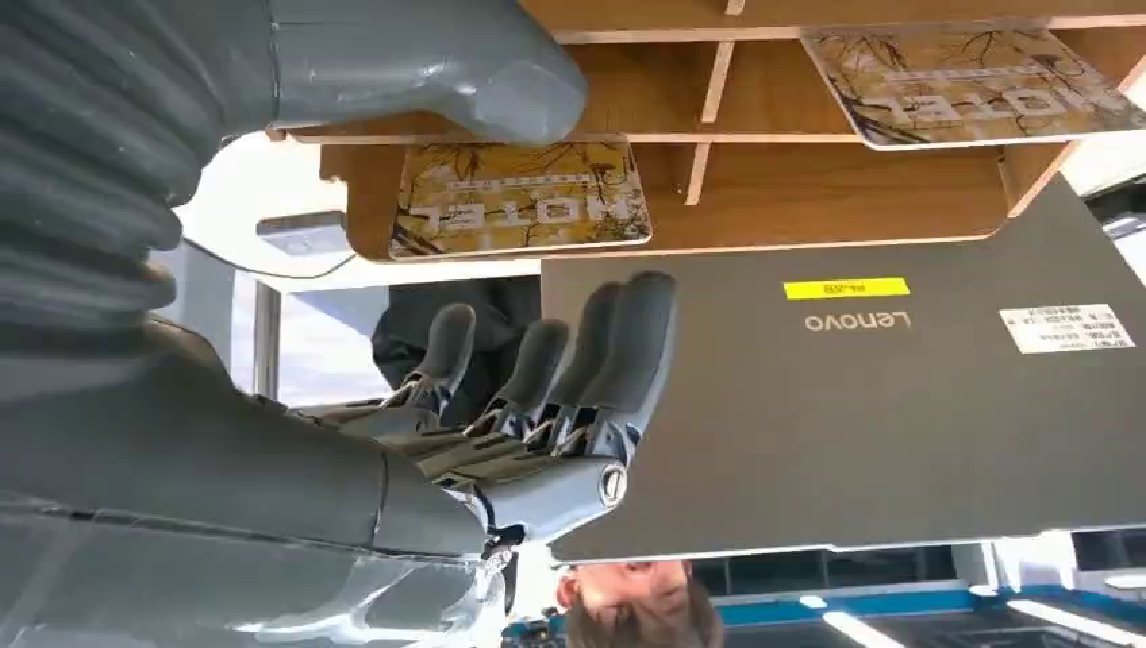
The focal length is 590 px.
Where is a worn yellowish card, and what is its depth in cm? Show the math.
Location: (495, 199)
Opposite edges: (399, 203), (640, 189)
Span in the image = √((640 − 399)² + (203 − 189)²) = 241 px
Physical span ≈ 5.2 cm
Distance from the camera = focal length × physical span ÷ span in the image = 590 × 5.2 ÷ 241 = 12.7 cm
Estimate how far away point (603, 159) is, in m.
0.13
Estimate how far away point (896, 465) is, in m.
0.28
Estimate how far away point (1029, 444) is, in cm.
28.2
